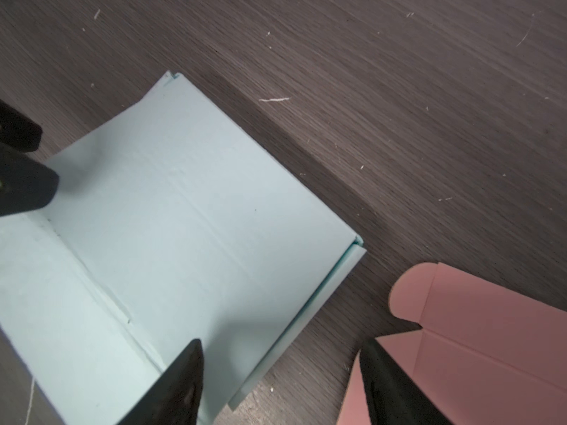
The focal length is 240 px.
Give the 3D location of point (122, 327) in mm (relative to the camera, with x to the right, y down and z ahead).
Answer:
(-71, 47, 104)

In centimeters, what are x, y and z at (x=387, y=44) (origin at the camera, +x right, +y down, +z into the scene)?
(8.1, -12.1, 18.5)

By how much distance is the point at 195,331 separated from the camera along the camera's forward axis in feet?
0.343

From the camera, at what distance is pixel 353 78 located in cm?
18.3

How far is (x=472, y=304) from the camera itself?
0.486 feet

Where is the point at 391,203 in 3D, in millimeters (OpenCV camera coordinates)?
(74, -6, 164)

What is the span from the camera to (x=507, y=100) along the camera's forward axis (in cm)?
16.9

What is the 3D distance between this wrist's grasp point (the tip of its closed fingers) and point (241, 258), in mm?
43

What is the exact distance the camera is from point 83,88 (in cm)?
20.6

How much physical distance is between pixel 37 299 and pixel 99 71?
0.187 metres

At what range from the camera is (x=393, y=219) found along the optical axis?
0.162m

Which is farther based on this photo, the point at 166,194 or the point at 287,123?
the point at 287,123

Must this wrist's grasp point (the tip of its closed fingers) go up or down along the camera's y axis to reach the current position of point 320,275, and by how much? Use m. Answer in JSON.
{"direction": "up", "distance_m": 0.022}

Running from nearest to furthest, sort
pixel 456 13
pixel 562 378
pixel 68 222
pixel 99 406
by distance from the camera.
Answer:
1. pixel 99 406
2. pixel 68 222
3. pixel 562 378
4. pixel 456 13

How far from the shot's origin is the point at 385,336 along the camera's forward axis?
0.148 m

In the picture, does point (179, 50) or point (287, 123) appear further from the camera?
point (179, 50)

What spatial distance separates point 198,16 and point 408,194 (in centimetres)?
22.0

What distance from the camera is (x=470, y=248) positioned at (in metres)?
0.154

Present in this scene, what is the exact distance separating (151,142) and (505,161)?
227 millimetres

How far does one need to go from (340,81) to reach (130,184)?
15.8cm

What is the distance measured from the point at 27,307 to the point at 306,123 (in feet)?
0.601

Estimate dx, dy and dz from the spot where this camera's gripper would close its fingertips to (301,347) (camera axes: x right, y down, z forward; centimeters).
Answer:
(1.3, 3.1, 6.0)

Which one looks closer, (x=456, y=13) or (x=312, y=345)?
(x=312, y=345)

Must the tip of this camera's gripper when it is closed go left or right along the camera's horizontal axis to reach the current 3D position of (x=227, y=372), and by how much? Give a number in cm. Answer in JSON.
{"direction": "left", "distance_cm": 2.3}

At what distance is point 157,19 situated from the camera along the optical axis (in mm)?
210

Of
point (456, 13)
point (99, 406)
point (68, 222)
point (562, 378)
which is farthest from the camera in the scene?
point (456, 13)
